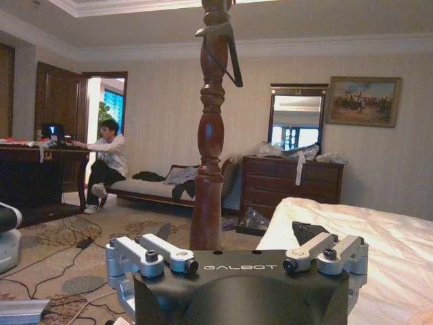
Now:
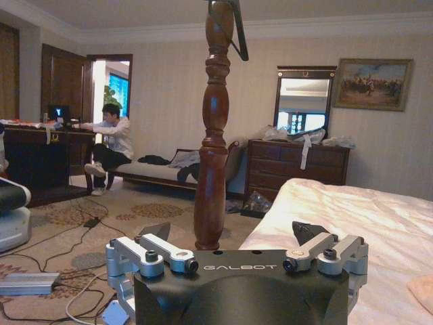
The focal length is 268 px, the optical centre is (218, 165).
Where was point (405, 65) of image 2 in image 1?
[394, 83]
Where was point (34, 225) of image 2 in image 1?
[24, 247]
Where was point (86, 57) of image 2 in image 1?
[81, 74]
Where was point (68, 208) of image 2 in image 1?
[60, 227]
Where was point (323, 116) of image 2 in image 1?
[316, 131]
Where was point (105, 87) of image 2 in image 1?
[100, 103]
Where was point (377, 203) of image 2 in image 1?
[372, 224]
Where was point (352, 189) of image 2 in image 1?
[347, 209]
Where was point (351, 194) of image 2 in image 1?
[346, 214]
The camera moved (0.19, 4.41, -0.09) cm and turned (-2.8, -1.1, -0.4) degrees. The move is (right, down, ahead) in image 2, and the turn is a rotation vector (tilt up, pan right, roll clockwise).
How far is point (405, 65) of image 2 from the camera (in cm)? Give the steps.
Same point in image 1: (394, 83)
Lens distortion: small
Corrected for the turn = (394, 83) rotated by (2.8, 1.1, 0.4) degrees = (405, 69)
Disparity in y = 69 - 65 = 4 px, too small to triangulate
Depth by eye ~ 321.8 cm
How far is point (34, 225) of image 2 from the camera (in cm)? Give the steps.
Same point in image 1: (24, 247)
Lens distortion: small
Corrected for the turn = (24, 247) rotated by (2.8, 1.1, 0.4) degrees = (34, 231)
Disparity in y = 231 - 225 = 6 px, too small to triangulate
Depth by eye ~ 223.8 cm
